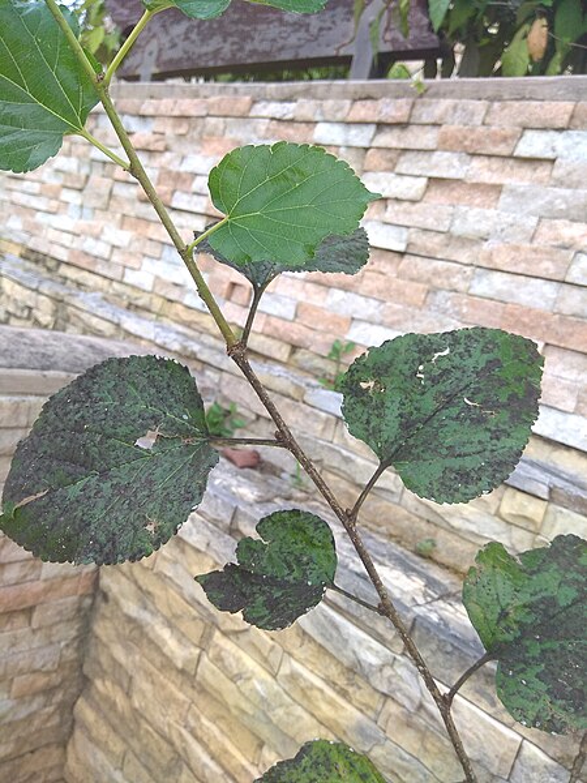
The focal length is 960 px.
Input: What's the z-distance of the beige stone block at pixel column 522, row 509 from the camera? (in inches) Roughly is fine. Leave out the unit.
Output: 71
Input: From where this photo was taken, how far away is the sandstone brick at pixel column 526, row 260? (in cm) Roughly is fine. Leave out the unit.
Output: 187
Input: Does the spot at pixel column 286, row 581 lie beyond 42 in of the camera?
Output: nope
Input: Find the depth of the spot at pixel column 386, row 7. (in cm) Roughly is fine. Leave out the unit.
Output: 225
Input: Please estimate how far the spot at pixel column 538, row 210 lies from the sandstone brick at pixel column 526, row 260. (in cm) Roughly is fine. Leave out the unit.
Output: 10
